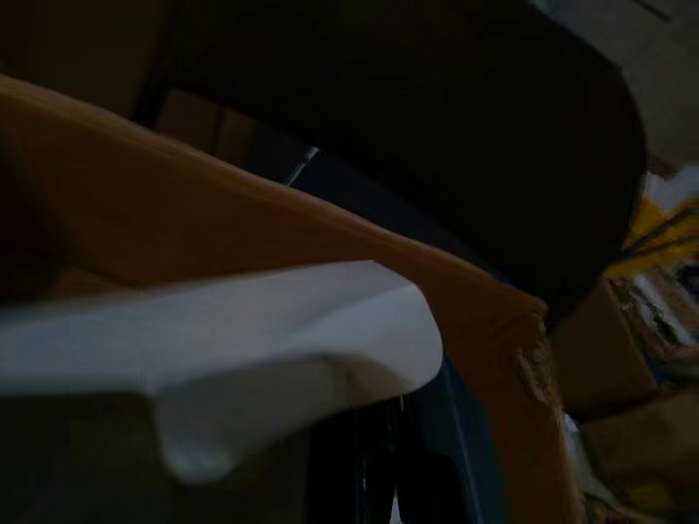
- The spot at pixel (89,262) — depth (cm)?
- 38.7 cm
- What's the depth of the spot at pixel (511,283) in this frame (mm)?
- 382 mm
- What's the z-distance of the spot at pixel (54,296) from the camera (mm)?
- 377 mm
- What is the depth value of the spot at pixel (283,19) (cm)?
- 33.5 cm
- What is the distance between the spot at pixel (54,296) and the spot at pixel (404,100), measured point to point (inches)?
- 13.2 in
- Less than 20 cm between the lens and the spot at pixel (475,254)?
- no
